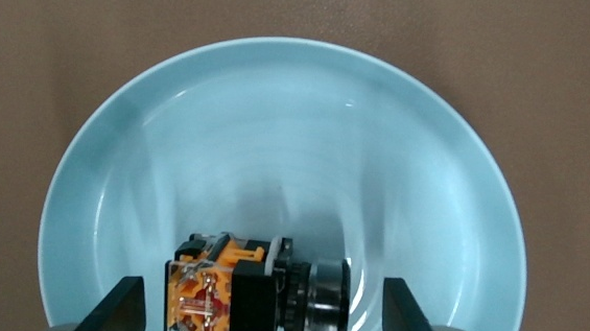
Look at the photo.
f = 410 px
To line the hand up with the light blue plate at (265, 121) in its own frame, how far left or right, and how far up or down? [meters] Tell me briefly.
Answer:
Move the gripper 0.001 meters right and 0.072 meters up.
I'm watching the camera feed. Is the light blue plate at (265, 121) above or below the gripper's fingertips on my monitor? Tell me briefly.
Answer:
In the shot, the light blue plate at (265, 121) is above the gripper's fingertips.
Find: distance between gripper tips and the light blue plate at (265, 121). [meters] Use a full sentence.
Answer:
The gap from the gripper tips to the light blue plate at (265, 121) is around 0.073 meters.
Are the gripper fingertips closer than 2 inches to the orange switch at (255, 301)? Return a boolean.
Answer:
True
